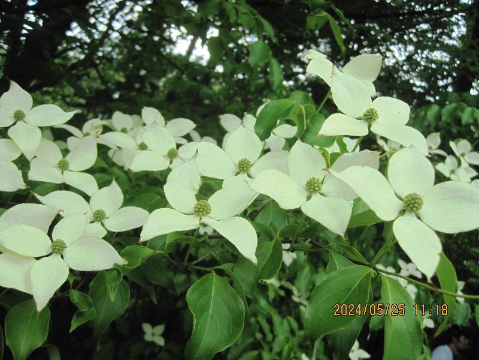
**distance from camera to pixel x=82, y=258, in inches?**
14.4

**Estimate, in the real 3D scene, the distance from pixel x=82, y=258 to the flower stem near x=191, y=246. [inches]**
2.9

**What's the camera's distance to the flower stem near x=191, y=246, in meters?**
0.372

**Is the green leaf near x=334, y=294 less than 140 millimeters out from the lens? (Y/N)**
N.

